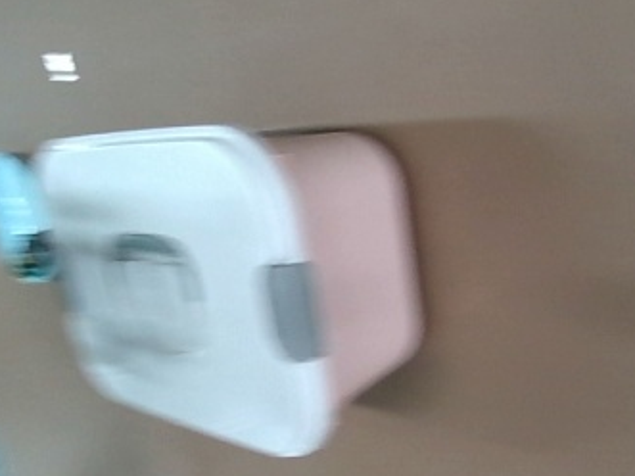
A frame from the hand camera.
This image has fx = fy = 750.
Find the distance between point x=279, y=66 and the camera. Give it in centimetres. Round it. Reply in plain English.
It's about 66 cm away.

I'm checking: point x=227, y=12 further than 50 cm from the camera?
yes

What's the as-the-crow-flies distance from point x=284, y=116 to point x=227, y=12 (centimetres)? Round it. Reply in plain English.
Approximately 11 cm.

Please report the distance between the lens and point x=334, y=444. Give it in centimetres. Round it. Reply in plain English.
Its depth is about 74 cm.

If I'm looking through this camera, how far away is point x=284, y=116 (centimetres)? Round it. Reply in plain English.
Approximately 67 cm.

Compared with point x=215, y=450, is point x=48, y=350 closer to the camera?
no

